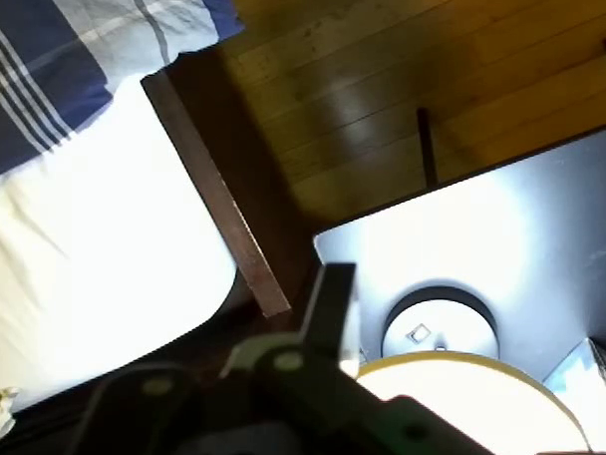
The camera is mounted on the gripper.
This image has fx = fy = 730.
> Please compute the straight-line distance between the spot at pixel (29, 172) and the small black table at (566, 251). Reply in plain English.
The segment joining the spot at pixel (29, 172) and the small black table at (566, 251) has a length of 56.0 cm.
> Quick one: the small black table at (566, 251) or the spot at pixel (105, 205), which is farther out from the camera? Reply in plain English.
Out of the spot at pixel (105, 205) and the small black table at (566, 251), the one further from the camera is the spot at pixel (105, 205).
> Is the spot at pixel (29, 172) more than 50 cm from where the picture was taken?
Yes.
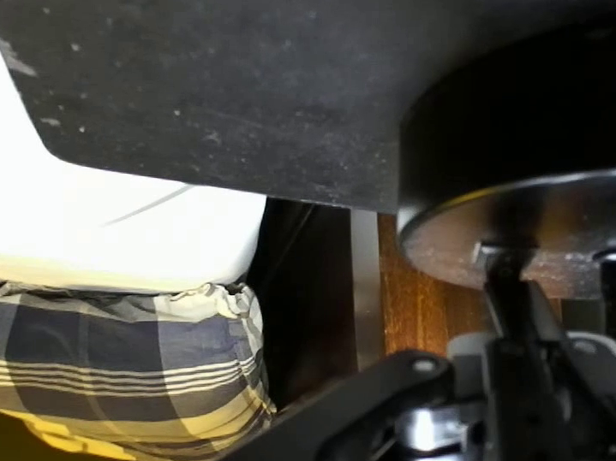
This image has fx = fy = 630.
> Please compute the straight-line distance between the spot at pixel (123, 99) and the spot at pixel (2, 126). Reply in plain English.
The segment joining the spot at pixel (123, 99) and the spot at pixel (2, 126) has a length of 30.4 cm.
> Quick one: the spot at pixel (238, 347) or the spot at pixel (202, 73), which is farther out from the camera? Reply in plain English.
Out of the spot at pixel (202, 73) and the spot at pixel (238, 347), the one further from the camera is the spot at pixel (238, 347).
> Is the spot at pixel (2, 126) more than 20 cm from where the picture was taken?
Yes.
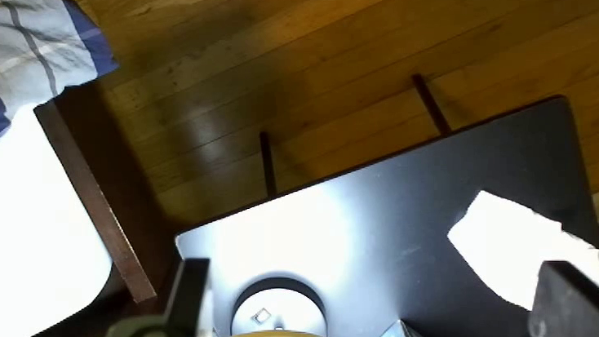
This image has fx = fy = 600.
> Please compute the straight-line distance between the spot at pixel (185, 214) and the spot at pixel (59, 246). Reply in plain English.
The segment joining the spot at pixel (185, 214) and the spot at pixel (59, 246) has a length of 60.6 cm.
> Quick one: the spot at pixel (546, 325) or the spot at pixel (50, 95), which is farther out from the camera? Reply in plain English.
Out of the spot at pixel (50, 95) and the spot at pixel (546, 325), the one further from the camera is the spot at pixel (50, 95).
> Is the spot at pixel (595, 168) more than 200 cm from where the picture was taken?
No.
